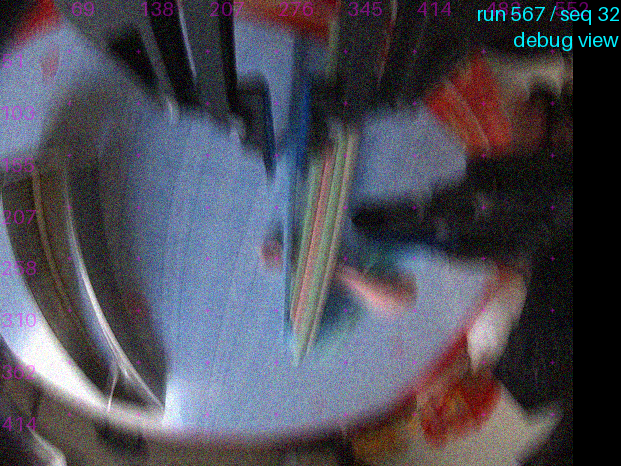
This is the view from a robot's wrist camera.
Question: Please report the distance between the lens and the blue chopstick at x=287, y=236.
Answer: It's 14.0 centimetres away.

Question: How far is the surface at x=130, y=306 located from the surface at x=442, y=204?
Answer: roughly 22.2 centimetres

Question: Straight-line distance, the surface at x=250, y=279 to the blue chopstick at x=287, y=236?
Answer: Roughly 4.7 centimetres in a straight line.

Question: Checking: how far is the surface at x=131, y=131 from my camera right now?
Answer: The depth is 10.3 centimetres.

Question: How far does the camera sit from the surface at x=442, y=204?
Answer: 7.3 centimetres, roughly.

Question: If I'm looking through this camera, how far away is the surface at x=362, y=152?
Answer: 14.6 centimetres from the camera.

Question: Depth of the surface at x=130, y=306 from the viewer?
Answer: Close to 14.3 centimetres.

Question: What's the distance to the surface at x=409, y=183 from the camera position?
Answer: Maybe 16.5 centimetres.

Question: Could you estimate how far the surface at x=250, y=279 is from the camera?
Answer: I'd estimate 16.0 centimetres.

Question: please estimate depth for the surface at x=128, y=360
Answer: Close to 12.0 centimetres.

